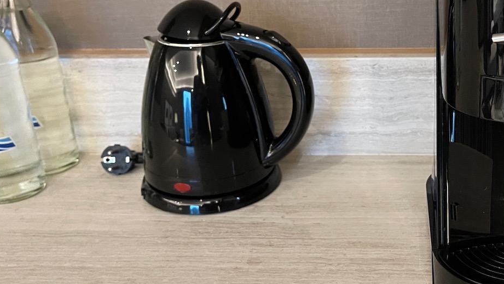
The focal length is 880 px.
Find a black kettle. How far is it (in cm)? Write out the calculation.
Pixel: (216, 111)
Endpoints: (204, 213), (232, 3)
Size in the image = √((232 - 204)² + (213 - 3)²) = 212 px
Real size ≈ 21.0 cm
Depth = focal length · real size / size in the image = 880 · 21.0 / 212 = 87.2 cm
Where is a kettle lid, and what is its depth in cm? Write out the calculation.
Pixel: (191, 22)
Endpoints: (157, 27), (222, 18)
Size in the image = √((222 - 157)² + (27 - 18)²) = 66 px
Real size ≈ 6.3 cm
Depth = focal length · real size / size in the image = 880 · 6.3 / 66 = 84.0 cm
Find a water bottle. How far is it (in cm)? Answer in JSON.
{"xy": [37, 70], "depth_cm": 96.5}
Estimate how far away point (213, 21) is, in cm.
85.4
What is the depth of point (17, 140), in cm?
90.9
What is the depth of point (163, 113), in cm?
86.0
